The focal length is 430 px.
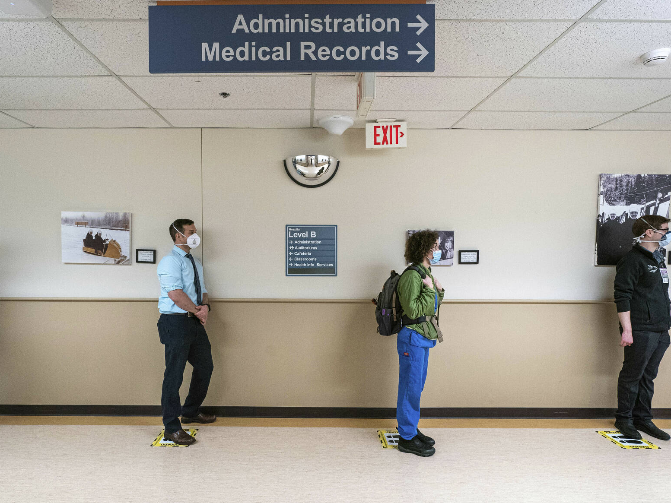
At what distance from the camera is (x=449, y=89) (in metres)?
2.94

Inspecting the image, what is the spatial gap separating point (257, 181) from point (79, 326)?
2100mm

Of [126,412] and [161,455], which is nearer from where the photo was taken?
[161,455]

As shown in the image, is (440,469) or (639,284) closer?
(440,469)

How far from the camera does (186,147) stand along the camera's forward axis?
12.6ft

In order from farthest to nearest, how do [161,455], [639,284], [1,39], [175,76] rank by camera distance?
[639,284] > [161,455] > [175,76] > [1,39]

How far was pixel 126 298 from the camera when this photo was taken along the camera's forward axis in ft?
12.5

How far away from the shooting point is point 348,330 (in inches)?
154

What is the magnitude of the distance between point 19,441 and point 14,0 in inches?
125

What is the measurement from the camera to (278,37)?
1805 millimetres

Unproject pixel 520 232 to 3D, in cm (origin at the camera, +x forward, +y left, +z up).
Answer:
(408, -168, 17)

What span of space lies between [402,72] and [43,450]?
3564 mm

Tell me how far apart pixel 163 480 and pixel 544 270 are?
11.8ft

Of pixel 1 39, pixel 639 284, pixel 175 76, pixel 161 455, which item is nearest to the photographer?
pixel 1 39

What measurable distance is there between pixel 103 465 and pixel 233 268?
182 centimetres

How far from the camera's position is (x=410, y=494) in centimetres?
267

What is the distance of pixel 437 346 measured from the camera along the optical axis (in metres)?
3.96

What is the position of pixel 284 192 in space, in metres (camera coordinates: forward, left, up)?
(3.91, 0.47, 0.53)

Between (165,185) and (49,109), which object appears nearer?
(49,109)

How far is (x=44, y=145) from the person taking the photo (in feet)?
12.3

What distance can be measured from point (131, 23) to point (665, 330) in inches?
174

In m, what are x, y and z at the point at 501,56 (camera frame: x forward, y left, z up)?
(2.46, -0.90, 1.06)

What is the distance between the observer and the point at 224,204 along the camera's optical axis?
3866 mm
